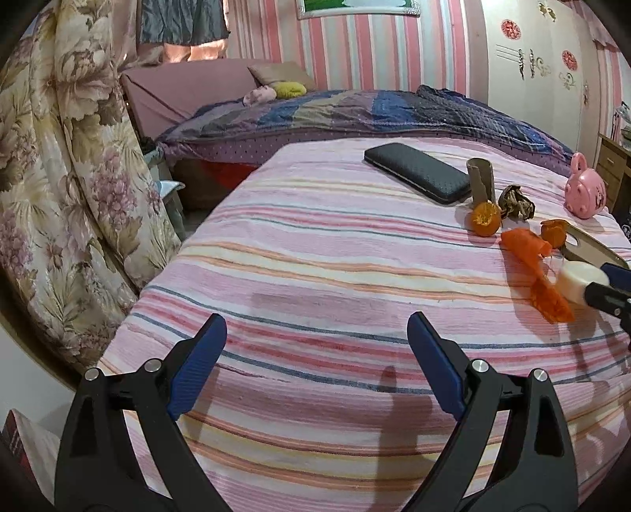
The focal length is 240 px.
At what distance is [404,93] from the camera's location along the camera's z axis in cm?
167.1

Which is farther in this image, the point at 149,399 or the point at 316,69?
the point at 316,69

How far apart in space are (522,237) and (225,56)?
2.53 m

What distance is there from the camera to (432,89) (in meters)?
1.85

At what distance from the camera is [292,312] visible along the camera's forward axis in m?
0.15

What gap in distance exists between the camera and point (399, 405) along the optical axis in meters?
0.10

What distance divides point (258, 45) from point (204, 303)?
121.95 inches

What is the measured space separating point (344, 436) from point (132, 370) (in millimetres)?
142

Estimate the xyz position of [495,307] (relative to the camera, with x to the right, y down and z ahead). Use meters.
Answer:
(0.128, 0.040, 0.136)

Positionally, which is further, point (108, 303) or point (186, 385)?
point (108, 303)

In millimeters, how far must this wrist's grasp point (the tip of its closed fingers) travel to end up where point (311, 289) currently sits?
39

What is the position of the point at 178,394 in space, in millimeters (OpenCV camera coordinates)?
(-46, 48, 61)

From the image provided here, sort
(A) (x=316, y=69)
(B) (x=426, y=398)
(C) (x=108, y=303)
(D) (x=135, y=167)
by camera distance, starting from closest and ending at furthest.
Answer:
1. (B) (x=426, y=398)
2. (C) (x=108, y=303)
3. (D) (x=135, y=167)
4. (A) (x=316, y=69)

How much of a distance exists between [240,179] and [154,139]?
2.095 feet

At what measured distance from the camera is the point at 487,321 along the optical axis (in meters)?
0.13

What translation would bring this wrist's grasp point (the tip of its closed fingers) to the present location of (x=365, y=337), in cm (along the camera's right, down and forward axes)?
(3.0, 1.6, 0.4)

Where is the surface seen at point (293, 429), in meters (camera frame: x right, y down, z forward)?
(-0.011, 0.087, 0.095)

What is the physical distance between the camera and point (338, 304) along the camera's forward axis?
0.513ft

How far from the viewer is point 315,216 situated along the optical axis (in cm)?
23.9

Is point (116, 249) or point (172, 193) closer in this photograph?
point (116, 249)

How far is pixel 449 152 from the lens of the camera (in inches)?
13.39

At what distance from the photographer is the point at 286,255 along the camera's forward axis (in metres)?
0.20

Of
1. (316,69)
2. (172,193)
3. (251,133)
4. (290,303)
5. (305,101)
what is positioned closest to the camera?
(290,303)

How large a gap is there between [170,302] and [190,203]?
1.31 metres

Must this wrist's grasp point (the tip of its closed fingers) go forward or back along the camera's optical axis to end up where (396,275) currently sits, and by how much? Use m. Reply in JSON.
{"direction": "forward", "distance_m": 0.042}

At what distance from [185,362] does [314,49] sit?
3.05m

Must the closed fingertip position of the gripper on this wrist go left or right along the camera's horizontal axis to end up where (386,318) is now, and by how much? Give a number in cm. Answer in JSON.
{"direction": "right", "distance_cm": 4.5}
